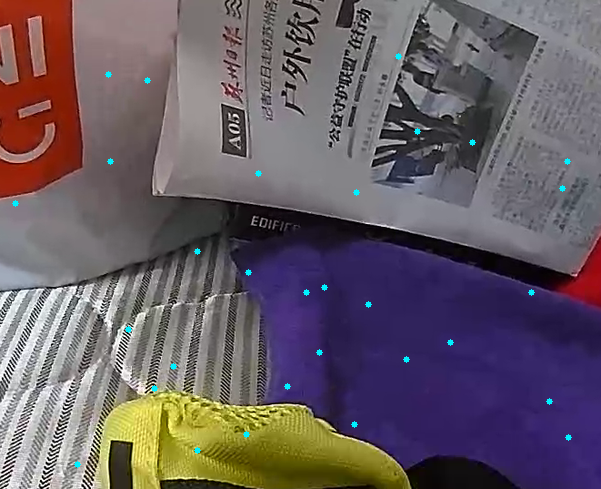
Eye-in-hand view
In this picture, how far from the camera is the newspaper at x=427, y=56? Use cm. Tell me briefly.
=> 26.2 cm, roughly.
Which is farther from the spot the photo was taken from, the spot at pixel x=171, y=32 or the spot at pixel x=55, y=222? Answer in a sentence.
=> The spot at pixel x=55, y=222 is more distant.
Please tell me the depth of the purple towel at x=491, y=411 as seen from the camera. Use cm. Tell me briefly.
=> Somewhere near 25.5 cm.
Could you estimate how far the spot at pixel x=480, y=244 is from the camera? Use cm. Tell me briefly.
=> Approximately 30.8 cm.
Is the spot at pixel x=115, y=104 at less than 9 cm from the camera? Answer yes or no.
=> No
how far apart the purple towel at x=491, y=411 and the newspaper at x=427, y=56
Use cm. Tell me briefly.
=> Around 17.7 cm.
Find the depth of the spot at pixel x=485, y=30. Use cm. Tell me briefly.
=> 25.7 cm from the camera.
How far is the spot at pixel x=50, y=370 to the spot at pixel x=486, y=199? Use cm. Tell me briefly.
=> About 23.5 cm, straight-line.
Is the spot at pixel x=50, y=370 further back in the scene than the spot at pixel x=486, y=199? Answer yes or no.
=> No
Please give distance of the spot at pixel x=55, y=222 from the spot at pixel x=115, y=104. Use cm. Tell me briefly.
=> Somewhere around 6.4 cm.
